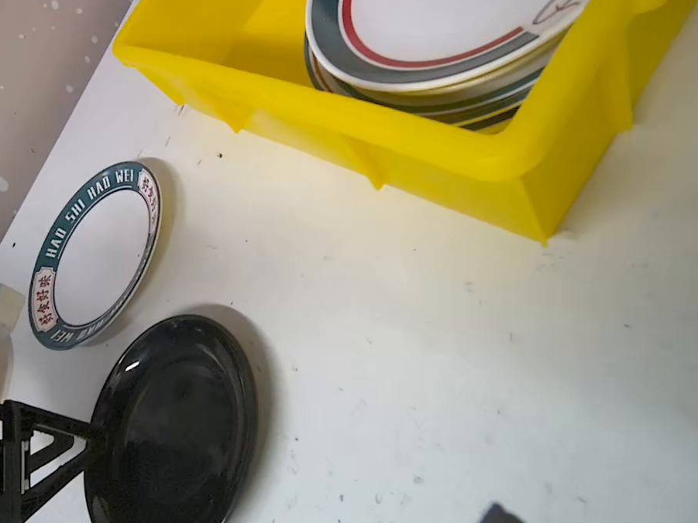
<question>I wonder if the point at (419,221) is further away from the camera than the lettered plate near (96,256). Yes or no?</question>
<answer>No.</answer>
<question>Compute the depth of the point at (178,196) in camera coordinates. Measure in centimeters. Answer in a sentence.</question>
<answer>The distance between the lens and the point at (178,196) is 44.3 cm.</answer>
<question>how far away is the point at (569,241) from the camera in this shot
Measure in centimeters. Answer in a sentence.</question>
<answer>Measured from the camera, the point at (569,241) is 28.8 cm away.</answer>
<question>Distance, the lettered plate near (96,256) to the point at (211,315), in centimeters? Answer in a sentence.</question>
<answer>From the lettered plate near (96,256) to the point at (211,315) it is 16.6 cm.</answer>
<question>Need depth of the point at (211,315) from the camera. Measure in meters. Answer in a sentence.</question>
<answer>Seen from the camera, the point at (211,315) lies at a depth of 0.372 m.</answer>
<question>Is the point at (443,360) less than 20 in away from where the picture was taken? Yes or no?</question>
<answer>Yes.</answer>
